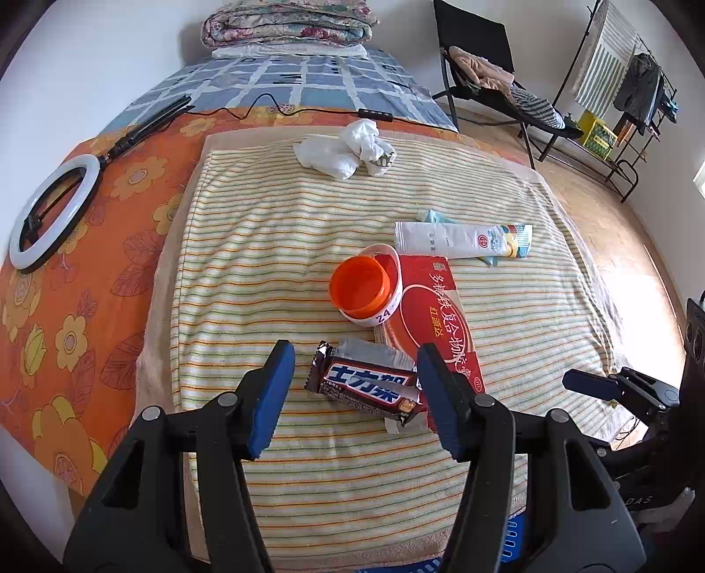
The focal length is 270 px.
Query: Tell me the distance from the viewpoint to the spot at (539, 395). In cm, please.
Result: It's about 20.9 centimetres away.
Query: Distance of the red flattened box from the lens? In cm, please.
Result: 20.7 centimetres or so.
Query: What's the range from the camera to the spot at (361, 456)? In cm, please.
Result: About 16.6 centimetres from the camera.
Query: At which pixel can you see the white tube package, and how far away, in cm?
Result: (462, 239), 26.3 centimetres
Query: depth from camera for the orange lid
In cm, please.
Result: I'd estimate 19.7 centimetres.
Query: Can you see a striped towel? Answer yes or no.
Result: Yes.
